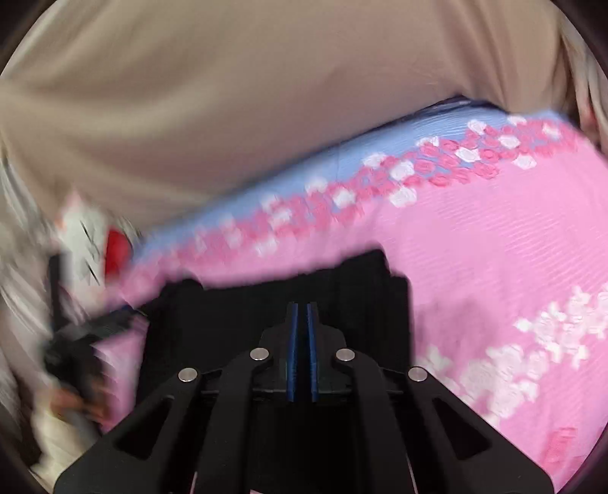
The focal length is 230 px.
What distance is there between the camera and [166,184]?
363 mm

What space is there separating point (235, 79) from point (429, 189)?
28.0cm

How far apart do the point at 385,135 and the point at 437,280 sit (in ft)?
0.820

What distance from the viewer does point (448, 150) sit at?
0.229 metres

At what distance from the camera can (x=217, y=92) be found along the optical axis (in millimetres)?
255

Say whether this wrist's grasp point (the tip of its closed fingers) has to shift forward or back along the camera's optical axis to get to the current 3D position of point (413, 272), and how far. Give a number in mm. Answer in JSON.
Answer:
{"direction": "forward", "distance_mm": 37}

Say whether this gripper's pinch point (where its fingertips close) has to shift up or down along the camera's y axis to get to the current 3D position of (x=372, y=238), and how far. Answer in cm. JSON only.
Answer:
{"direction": "up", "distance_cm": 4.7}

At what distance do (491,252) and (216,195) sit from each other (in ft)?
1.445

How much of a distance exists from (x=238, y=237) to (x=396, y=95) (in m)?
0.329

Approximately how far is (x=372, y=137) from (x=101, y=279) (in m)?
0.629

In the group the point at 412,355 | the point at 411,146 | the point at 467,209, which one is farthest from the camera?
the point at 411,146

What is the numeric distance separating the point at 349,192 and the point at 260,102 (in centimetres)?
18.4

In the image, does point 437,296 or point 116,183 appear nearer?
point 437,296

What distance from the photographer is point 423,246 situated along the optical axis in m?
0.175

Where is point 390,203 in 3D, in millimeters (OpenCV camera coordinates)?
(91, -46, 227)

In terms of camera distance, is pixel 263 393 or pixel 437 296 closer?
pixel 263 393

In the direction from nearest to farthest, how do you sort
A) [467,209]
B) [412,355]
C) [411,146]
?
[412,355], [467,209], [411,146]

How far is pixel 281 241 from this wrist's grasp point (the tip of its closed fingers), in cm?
16.7

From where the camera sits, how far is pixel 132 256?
16.59 inches

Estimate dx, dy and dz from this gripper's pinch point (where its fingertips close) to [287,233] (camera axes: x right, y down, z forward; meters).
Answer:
(-0.020, -0.056, 0.164)

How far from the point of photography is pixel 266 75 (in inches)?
9.84

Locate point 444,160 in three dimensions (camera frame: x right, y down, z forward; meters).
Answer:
(0.167, -0.103, 0.224)

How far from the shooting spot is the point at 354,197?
263 mm

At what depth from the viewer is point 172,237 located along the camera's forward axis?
403 mm

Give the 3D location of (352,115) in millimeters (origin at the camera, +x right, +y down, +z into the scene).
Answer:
(79, -208, 318)

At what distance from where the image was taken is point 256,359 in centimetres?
7.8

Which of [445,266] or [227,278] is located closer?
[445,266]
